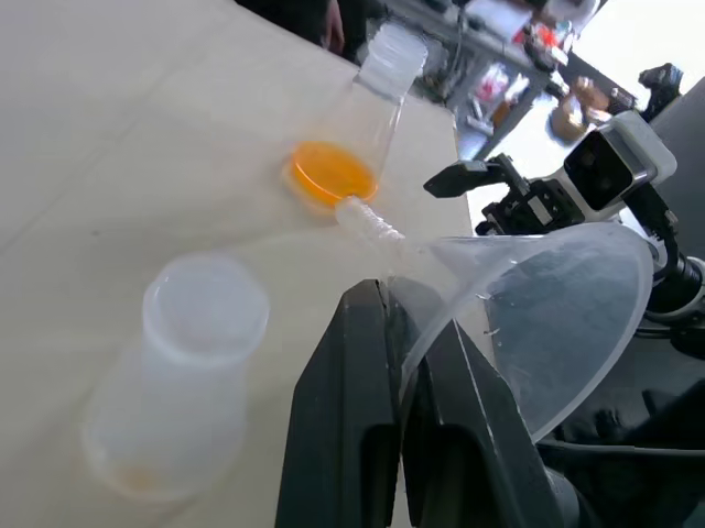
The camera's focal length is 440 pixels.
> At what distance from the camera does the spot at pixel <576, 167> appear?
Somewhere near 27.4cm.
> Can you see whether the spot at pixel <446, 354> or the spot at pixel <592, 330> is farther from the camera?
The spot at pixel <592, 330> is further.
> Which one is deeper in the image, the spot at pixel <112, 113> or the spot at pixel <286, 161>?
the spot at pixel <286, 161>
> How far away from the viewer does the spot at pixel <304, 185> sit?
Somewhere near 40.2cm.
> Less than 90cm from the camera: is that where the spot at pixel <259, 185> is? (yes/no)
yes
